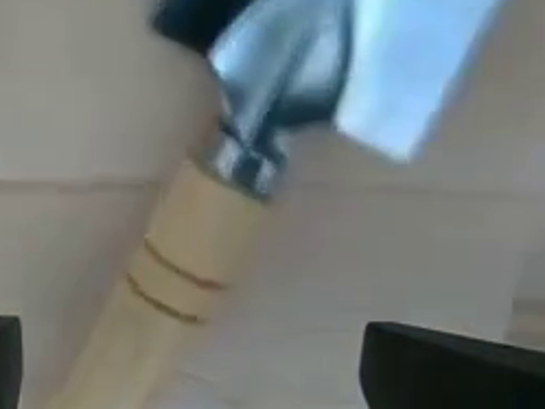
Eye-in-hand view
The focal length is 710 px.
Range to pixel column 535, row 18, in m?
0.119

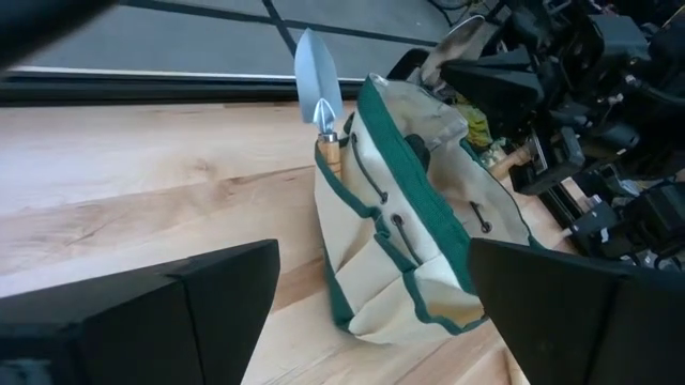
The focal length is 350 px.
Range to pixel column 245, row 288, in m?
0.086

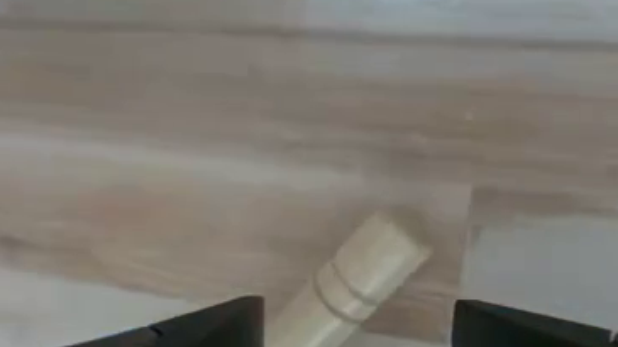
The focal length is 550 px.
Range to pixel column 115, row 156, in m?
0.165

